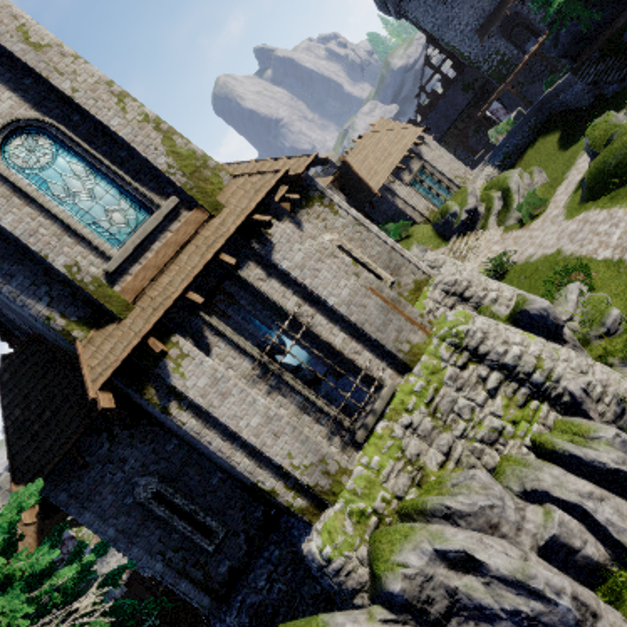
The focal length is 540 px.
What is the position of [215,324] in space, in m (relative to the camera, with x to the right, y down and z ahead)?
(-2.31, 0.23, 12.60)

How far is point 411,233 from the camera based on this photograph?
35796 millimetres

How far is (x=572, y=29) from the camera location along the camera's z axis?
37.8 metres

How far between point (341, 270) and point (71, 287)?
255 inches

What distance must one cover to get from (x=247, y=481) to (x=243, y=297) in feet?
30.7

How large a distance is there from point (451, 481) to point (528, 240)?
58.8 ft

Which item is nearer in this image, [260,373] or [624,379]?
[260,373]

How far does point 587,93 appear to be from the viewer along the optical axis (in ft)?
114

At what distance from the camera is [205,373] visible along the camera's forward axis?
12185 millimetres

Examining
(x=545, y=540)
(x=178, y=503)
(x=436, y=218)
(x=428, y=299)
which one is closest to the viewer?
(x=545, y=540)

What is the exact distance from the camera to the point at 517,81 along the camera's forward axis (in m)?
54.0

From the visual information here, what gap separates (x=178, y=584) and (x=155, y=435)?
12.3ft

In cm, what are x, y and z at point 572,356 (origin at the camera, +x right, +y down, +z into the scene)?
(659, 106, 1380)

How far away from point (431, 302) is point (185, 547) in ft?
33.5

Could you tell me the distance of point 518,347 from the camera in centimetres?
1363

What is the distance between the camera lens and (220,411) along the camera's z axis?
39.6 ft

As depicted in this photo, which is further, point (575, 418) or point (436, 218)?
point (436, 218)

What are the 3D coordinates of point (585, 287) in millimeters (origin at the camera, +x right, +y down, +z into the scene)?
(8925, -891, 17689)

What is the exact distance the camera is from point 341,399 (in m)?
19.2

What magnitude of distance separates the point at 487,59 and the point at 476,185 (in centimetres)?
2587

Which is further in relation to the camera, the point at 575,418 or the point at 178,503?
the point at 178,503

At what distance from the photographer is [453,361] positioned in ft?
44.5

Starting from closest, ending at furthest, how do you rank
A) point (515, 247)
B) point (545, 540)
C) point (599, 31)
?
point (545, 540), point (515, 247), point (599, 31)
